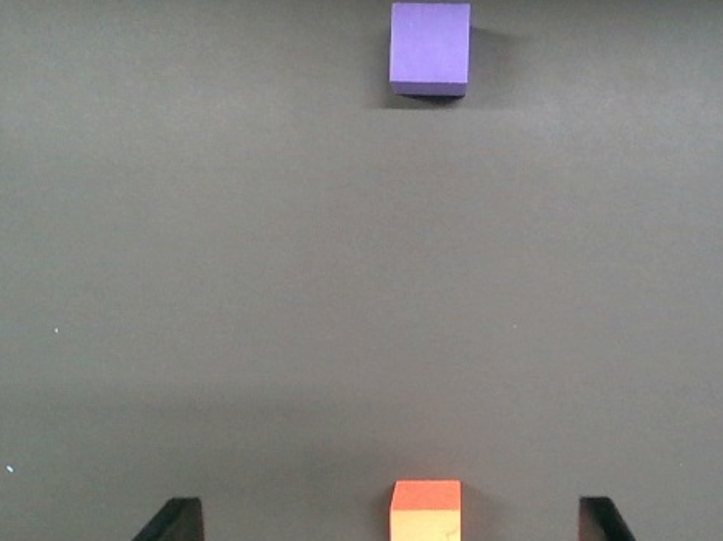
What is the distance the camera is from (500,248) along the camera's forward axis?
1.852ft

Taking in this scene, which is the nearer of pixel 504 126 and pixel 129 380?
pixel 504 126

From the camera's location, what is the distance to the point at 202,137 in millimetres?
593

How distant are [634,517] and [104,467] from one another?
0.511 meters

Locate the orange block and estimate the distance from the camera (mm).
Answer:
(426, 530), 541 mm

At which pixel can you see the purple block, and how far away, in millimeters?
[431, 48], 504 millimeters

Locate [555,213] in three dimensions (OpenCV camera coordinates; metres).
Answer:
(0.172, -0.050, 0.555)

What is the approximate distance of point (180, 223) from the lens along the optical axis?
0.603 m

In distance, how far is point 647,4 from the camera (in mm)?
529

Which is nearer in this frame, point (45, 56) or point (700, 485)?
point (700, 485)

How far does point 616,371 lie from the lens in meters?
0.560

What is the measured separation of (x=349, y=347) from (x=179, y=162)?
0.747 ft

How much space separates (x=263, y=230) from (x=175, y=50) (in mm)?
176

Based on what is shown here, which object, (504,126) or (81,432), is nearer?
(504,126)

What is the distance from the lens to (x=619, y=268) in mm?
551

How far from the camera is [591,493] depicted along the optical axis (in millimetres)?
573

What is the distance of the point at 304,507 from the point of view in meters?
0.613

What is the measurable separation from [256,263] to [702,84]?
422 millimetres

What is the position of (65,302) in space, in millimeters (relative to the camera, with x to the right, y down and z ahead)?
(-278, 31, 626)
